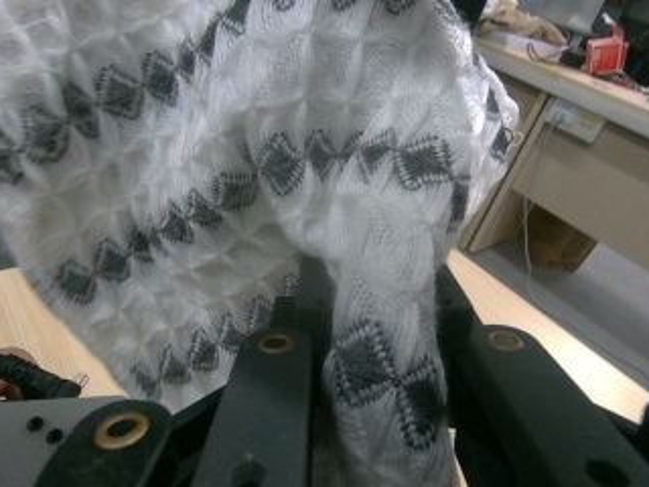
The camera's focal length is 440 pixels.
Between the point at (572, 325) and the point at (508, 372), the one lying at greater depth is the point at (572, 325).
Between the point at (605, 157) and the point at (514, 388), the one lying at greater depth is the point at (605, 157).
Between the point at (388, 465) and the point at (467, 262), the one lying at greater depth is the point at (467, 262).
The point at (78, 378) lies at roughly 0.300 m from the camera.
